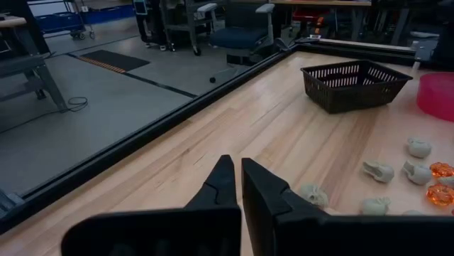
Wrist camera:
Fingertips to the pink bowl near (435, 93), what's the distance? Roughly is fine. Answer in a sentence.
The gap from the gripper tips to the pink bowl near (435, 93) is around 43cm.
